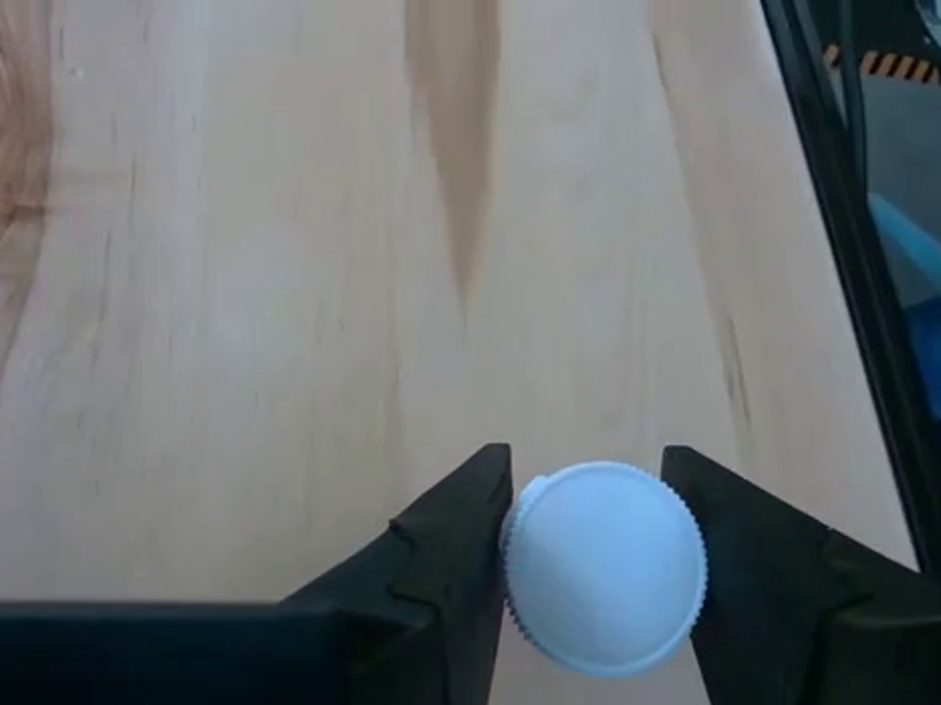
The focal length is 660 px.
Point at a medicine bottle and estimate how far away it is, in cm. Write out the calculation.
Position in the image: (607, 567)
Endpoints: (604, 462), (604, 675)
Apparent span = 675 - 462 = 213 px
Real span ≈ 2.6 cm
Depth = focal length * real span / apparent span = 660 * 2.6 / 213 = 8.1 cm
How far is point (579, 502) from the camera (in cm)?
8.5
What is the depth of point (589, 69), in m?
0.207
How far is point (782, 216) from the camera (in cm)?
21.4
